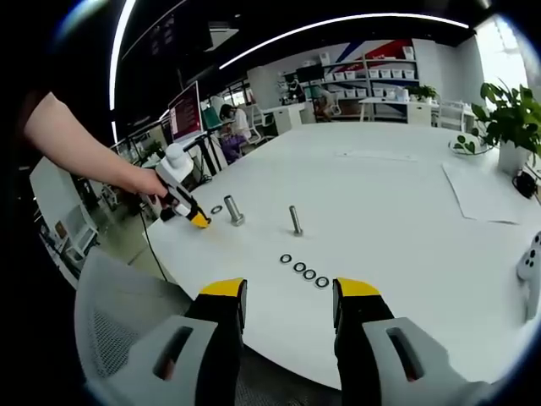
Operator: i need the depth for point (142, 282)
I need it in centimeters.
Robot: The camera sees point (142, 282) at a depth of 25.5 cm.
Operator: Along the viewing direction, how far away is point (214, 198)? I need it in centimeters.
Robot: In this image, the depth of point (214, 198) is roughly 53.7 cm.
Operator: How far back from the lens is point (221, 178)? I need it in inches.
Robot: The range from the camera to point (221, 178) is 25.9 in.
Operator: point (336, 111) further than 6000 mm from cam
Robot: no
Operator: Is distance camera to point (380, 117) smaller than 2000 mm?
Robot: no
